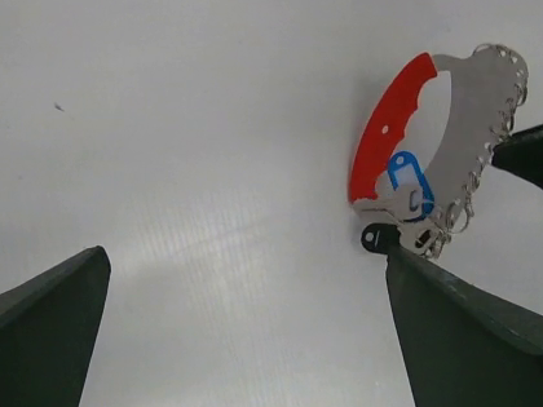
Q1. Tell me if the red tag at (391,127) is farther away than the spot at (31,22). Return a boolean.
A1. true

Q2. camera to the spot at (382,96) distance pls
[centimeters]
A2. 36.8

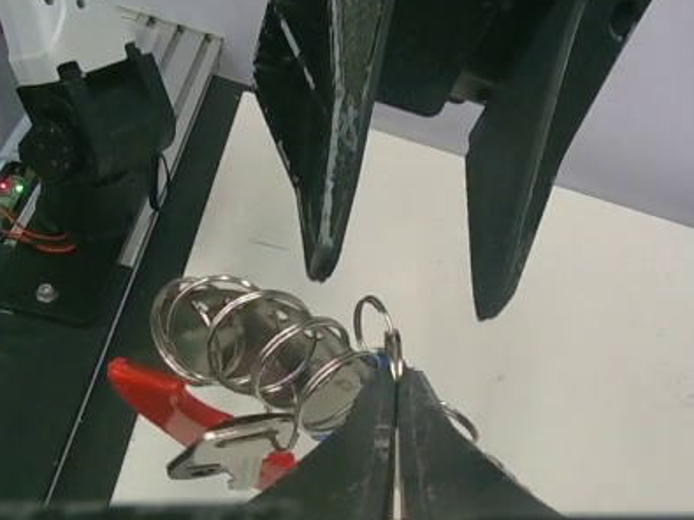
Q3. Tell me if the spot at (412,92) is farther away than the spot at (122,485). Return a boolean.
A3. false

Q4. camera to the spot at (501,491) distance pls
[centimeters]
A4. 8.1

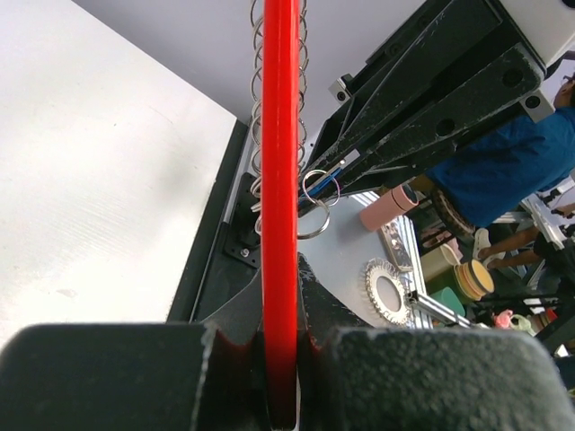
Q5. Tell me if the red handle at (281,180) is farther away than the spot at (334,245). Return a boolean.
A5. false

Q6. camera to the spot at (174,343) distance pls
[centimeters]
A6. 3.3

